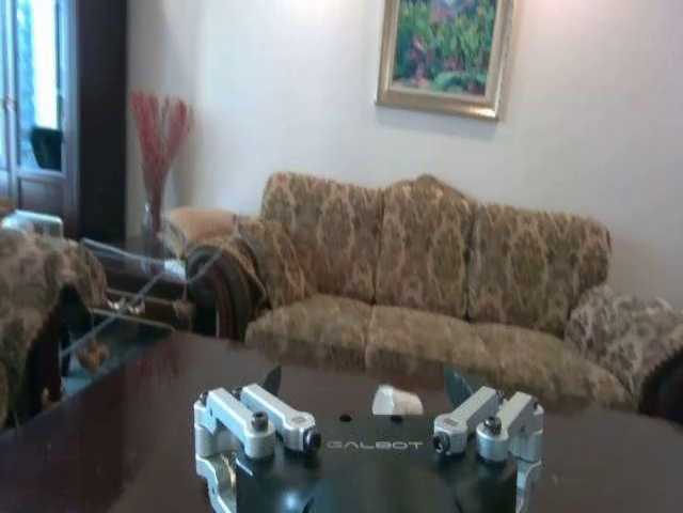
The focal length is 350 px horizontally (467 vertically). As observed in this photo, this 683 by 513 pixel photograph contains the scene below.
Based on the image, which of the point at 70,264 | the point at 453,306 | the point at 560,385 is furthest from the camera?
the point at 453,306

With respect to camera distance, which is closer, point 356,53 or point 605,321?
point 605,321

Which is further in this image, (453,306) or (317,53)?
(317,53)

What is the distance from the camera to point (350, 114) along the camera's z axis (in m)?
2.265

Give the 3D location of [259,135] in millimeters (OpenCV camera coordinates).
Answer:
(-577, -624, 2346)

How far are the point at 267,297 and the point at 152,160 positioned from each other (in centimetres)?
127.4

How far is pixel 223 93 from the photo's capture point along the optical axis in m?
2.352

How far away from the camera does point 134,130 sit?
2458 millimetres

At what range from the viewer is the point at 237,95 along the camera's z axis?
7.687 feet

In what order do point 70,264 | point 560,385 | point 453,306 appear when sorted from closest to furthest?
point 70,264
point 560,385
point 453,306

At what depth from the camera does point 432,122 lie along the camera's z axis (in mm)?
2218

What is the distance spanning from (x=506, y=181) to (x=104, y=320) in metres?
2.303

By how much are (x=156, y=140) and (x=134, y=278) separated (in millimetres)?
938

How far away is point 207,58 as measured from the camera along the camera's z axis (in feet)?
7.693

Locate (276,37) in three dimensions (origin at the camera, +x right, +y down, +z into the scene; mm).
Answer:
(-448, -1086, 2275)

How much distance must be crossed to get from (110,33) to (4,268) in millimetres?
1694

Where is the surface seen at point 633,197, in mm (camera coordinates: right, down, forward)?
(1763, -276, 2087)

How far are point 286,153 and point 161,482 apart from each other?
6.437 feet

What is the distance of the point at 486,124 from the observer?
2173 millimetres

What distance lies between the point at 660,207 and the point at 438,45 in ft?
5.045

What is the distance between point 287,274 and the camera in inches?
66.72

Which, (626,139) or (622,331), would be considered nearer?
(622,331)

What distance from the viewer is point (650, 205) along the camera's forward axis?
207.9 cm
